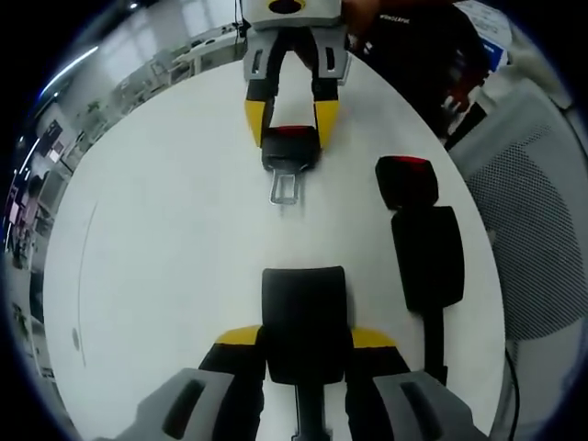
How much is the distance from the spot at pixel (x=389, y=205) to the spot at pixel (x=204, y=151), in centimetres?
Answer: About 21 cm
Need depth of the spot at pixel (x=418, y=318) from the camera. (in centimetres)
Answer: About 12 cm
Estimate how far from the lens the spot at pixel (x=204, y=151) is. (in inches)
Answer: About 8 in
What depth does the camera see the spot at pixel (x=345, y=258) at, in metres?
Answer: About 0.14 m
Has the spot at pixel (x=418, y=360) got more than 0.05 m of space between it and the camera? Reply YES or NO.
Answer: YES
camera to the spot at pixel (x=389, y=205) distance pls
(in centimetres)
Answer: About 15 cm
